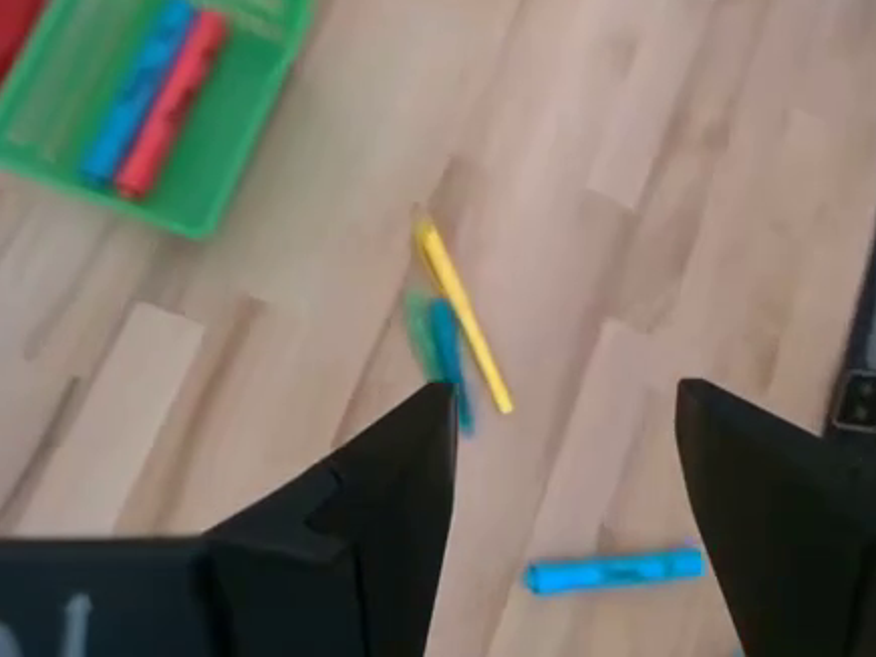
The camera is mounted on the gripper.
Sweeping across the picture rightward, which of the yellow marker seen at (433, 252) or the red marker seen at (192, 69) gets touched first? the red marker
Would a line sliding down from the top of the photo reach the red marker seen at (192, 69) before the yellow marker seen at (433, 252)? yes
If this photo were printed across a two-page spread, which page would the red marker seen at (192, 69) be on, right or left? left
